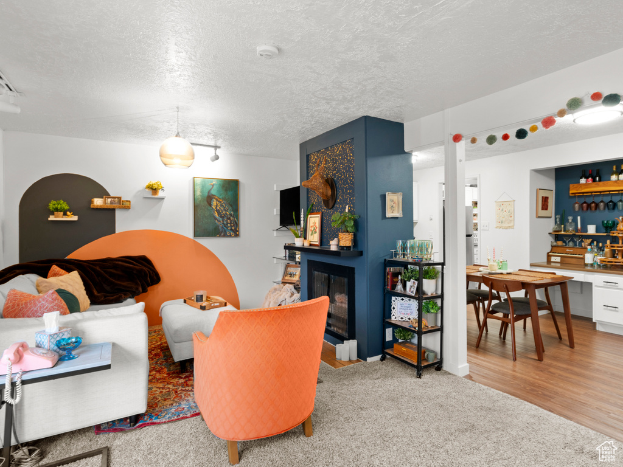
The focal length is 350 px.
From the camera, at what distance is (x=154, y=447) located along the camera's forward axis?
2.15 m

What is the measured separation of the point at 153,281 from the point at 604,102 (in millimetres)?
4949

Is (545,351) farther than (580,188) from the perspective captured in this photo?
No

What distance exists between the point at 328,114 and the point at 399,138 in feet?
2.74

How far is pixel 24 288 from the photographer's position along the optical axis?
3.06m

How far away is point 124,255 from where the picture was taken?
4.77m

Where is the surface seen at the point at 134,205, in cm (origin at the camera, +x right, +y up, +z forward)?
(-243, 39, 485)

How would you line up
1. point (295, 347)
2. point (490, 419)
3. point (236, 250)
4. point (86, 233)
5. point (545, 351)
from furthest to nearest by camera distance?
point (236, 250) → point (86, 233) → point (545, 351) → point (490, 419) → point (295, 347)

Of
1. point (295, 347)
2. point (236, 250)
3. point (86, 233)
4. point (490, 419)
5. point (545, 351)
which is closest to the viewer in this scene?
point (295, 347)

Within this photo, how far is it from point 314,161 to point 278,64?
6.73 ft

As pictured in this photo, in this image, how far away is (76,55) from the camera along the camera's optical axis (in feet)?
7.66

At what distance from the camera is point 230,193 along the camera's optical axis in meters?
5.51

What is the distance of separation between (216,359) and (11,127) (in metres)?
4.05

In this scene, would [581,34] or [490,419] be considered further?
[490,419]

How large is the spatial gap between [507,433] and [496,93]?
101 inches

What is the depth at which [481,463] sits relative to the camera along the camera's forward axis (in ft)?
6.51

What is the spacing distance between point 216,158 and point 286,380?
150 inches

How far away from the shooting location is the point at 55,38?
2129mm

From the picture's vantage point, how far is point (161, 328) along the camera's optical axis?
490cm

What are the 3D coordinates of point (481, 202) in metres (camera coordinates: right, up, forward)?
(2.86, 0.52, 5.93)

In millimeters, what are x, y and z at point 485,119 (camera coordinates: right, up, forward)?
(1501, 986, 3047)

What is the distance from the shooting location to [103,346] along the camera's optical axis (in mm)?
2121

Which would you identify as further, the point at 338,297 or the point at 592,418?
the point at 338,297
